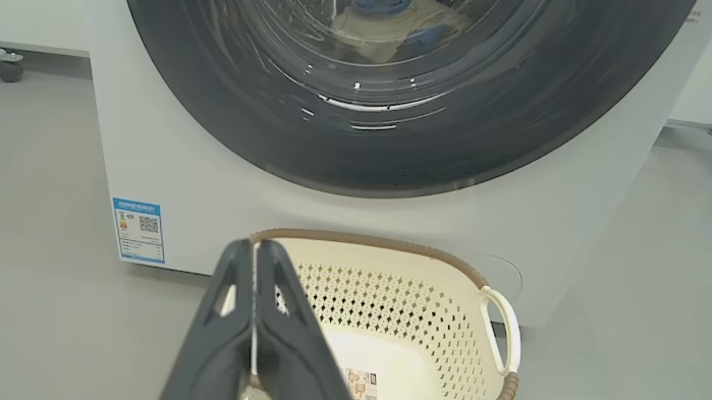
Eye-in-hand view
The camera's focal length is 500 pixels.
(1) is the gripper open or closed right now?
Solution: closed, or very nearly
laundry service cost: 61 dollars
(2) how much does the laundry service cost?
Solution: the laundry service costs 61 dollars.
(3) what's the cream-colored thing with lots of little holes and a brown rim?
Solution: a basket
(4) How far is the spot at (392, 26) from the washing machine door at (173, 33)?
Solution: ~0.251 metres
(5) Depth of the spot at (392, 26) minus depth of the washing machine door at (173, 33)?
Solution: ~0.134 metres
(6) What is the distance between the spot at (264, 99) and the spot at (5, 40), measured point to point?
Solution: ~0.979 metres
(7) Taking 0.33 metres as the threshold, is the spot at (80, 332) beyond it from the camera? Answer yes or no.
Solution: yes
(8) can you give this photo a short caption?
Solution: robot gripper at a front-loading washer
